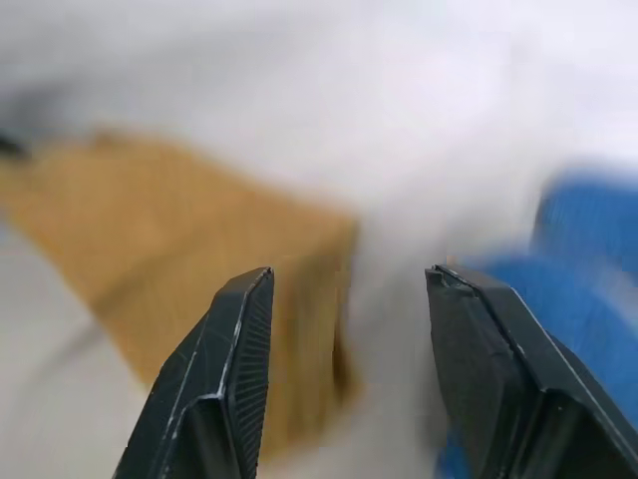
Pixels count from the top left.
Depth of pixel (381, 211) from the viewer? 16.5 centimetres.
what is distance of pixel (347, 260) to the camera 15.1 centimetres.
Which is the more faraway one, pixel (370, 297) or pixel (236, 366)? Pixel (370, 297).
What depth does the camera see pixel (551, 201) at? 16.0 centimetres.
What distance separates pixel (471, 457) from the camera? 7.0 centimetres.
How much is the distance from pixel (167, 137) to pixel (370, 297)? 12.6 centimetres.
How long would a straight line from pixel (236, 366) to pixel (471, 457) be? 4.5 centimetres.
